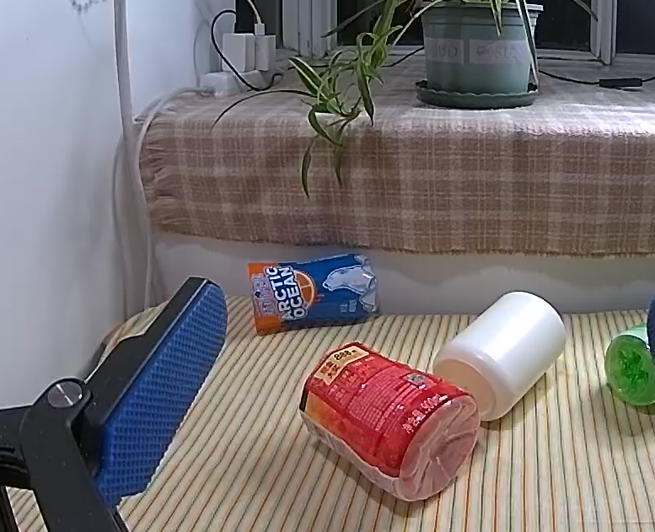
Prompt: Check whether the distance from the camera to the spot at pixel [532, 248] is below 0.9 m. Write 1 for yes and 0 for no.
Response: 1

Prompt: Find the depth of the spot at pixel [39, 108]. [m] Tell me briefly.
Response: Around 0.410 m.

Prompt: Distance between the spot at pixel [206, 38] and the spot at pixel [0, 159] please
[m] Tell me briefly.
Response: Straight line: 0.402 m.

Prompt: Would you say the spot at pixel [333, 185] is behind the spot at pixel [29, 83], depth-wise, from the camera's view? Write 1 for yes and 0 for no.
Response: 1

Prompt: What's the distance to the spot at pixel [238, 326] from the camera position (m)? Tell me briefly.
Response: Its depth is about 0.525 m.

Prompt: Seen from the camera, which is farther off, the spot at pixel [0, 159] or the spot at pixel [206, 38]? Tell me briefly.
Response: the spot at pixel [206, 38]

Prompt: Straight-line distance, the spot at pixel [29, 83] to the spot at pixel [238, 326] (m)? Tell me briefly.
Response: I'd say 0.305 m.

